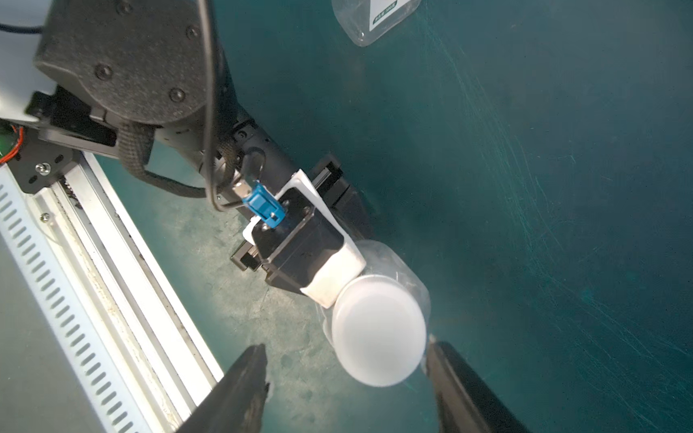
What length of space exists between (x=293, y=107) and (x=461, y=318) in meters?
0.270

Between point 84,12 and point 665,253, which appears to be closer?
point 84,12

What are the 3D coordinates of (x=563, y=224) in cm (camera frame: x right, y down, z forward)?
(21.7, 0.8, 27.7)

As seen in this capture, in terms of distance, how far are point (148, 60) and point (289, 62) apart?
195 millimetres

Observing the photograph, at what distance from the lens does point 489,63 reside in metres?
0.290

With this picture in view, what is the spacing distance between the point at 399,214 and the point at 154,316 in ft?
0.915

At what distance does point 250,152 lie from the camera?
0.177 m

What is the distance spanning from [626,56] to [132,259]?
0.564m

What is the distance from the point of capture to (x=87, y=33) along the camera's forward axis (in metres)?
0.123

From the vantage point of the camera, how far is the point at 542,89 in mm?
286

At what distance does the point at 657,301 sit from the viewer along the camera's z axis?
0.883ft

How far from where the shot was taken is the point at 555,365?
270 mm

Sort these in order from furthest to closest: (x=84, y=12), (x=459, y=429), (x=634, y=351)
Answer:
(x=634, y=351) > (x=84, y=12) > (x=459, y=429)

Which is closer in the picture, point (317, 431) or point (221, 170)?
point (221, 170)

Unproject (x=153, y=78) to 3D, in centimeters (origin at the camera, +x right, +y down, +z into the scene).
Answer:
(-9.5, -6.3, 13.0)

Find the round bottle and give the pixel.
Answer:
(401, 265)

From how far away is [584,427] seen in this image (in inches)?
10.44

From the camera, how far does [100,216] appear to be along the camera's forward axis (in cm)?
29.7
